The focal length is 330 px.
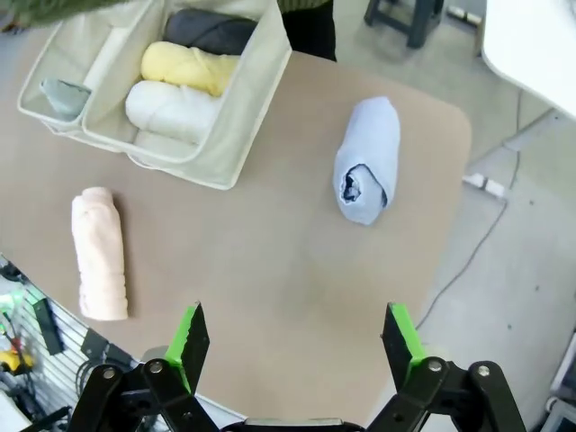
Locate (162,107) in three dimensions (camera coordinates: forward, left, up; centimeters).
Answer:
(43.6, 18.6, 17.1)

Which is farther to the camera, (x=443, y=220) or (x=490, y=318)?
(x=490, y=318)

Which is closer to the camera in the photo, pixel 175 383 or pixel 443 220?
pixel 175 383

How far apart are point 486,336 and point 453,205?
46.34 inches

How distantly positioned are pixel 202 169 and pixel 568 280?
1789 millimetres

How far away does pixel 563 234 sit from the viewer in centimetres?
125.0

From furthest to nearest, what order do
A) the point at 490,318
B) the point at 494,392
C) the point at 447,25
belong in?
the point at 447,25 → the point at 490,318 → the point at 494,392

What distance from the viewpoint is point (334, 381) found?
456mm

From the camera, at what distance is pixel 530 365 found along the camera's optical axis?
1.21 m

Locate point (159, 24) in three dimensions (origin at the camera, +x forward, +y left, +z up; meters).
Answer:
(0.451, 0.219, 0.337)

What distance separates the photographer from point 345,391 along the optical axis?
45.2 cm

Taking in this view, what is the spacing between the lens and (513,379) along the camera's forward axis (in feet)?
3.99

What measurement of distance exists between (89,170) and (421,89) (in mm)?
1448

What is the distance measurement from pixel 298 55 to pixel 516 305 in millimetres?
1463

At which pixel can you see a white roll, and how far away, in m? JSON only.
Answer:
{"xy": [172, 110], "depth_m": 0.432}

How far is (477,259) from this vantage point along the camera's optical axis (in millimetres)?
1303

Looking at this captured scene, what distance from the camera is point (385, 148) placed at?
405 mm

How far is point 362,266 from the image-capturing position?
46.8 cm
